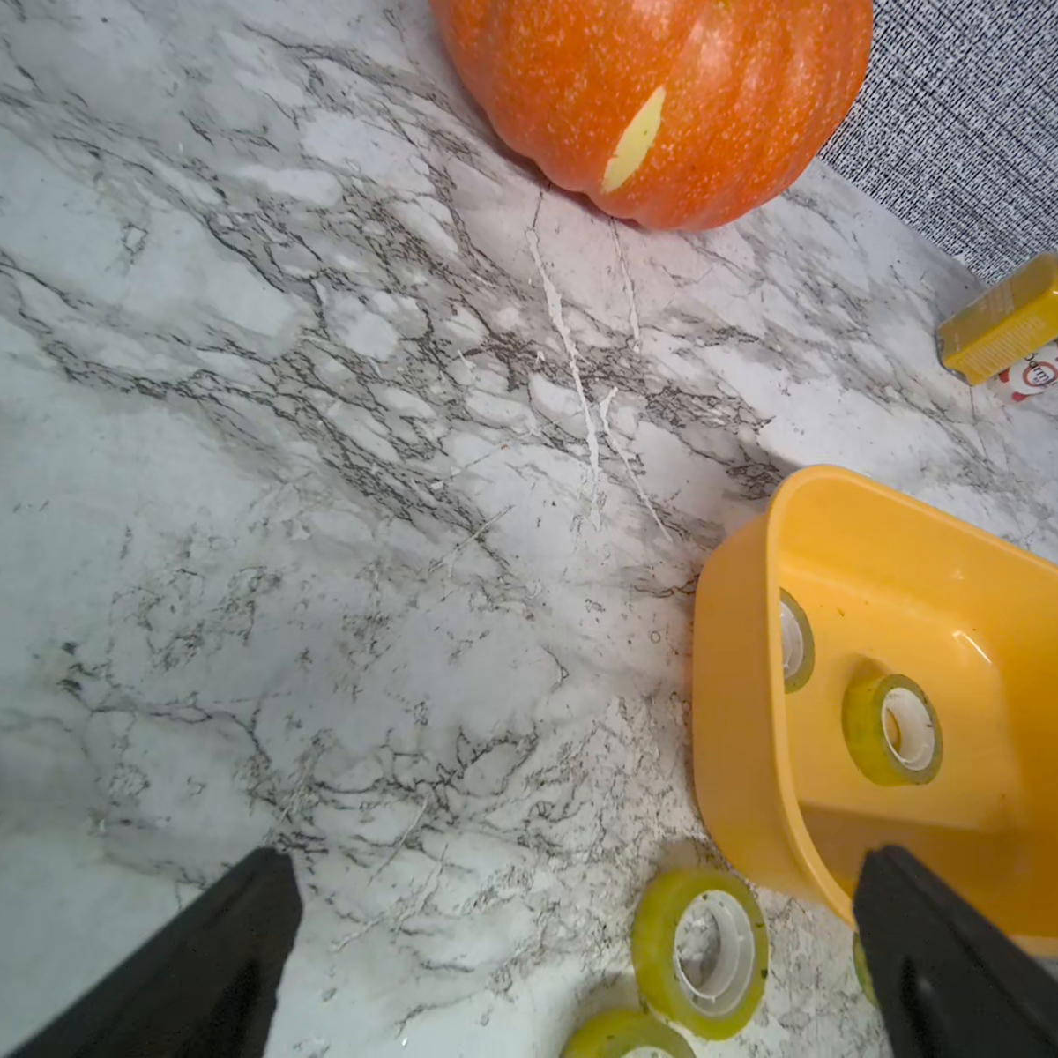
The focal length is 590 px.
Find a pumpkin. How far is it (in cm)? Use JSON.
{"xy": [674, 108], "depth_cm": 24.3}
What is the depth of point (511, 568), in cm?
23.2
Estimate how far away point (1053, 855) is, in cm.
29.3
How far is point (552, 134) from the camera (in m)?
0.259
